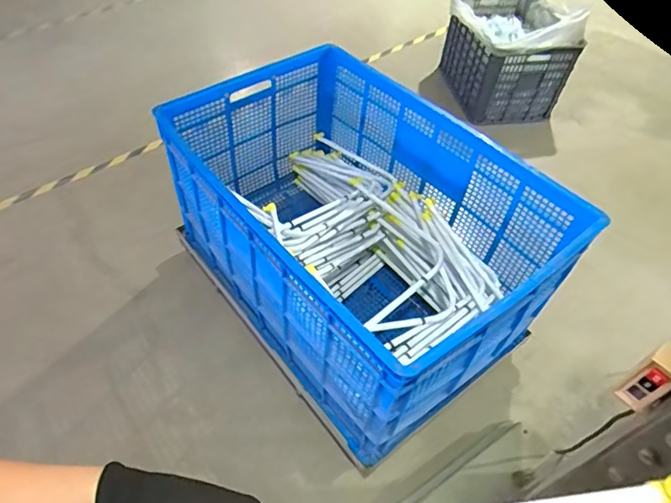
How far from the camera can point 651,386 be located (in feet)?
2.260

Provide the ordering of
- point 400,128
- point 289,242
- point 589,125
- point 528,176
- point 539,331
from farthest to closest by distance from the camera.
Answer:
point 589,125 → point 539,331 → point 400,128 → point 289,242 → point 528,176

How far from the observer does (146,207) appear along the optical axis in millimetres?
2155

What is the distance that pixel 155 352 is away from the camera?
1551 mm

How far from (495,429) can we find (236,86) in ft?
4.174

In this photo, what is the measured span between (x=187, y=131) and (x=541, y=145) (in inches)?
67.85

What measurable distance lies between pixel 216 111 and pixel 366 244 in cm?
62.6

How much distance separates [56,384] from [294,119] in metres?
1.195

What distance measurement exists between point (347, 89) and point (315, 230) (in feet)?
1.751

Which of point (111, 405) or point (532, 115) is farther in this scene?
point (532, 115)

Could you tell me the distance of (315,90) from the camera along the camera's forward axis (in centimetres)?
170.0

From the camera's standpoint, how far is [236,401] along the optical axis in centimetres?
145.0

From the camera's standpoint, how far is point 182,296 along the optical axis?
1.629 metres

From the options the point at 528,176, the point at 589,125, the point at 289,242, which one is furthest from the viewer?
the point at 589,125

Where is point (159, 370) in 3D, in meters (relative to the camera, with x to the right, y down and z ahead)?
(-0.577, 0.391, 1.538)

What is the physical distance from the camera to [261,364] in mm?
1544

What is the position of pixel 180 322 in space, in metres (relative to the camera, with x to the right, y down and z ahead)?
(-0.520, 0.239, 1.578)

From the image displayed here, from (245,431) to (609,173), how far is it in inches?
74.59

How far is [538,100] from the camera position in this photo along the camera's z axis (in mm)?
2357

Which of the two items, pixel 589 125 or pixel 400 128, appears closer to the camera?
pixel 400 128

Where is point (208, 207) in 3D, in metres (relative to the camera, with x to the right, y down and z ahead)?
(-0.370, -0.129, 1.374)

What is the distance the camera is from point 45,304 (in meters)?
1.867

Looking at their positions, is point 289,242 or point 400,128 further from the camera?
point 400,128
